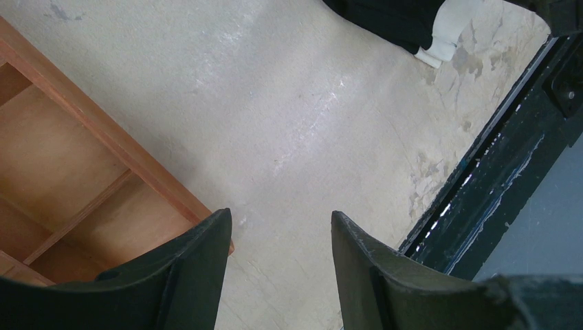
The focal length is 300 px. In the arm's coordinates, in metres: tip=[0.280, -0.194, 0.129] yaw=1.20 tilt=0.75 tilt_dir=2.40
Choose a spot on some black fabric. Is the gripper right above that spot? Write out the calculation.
Black fabric: pixel (399, 20)
Spot straight below the gripper: (242, 173)
Error right in the picture: about 0.150 m
Error up in the picture: about 0.142 m
Picture right, in the arm's axes = (cos(yaw), sin(yaw)) = (cos(1.20), sin(1.20)) = (0.362, 0.932)
Picture up, in the arm's axes = (-sin(yaw), cos(yaw)) = (-0.932, 0.362)
Move = error right * picture right + error up * picture up = 0.150 * (0.362, 0.932) + 0.142 * (-0.932, 0.362) = (-0.078, 0.191) m
Target = tip + move = (0.280, -0.194) + (-0.078, 0.191) = (0.202, -0.003) m
Distance to move = sqrt((-0.078)^2 + 0.191^2) = 0.206 m
Lined up (within 0.02 m)? 0.206 >= 0.02, so no
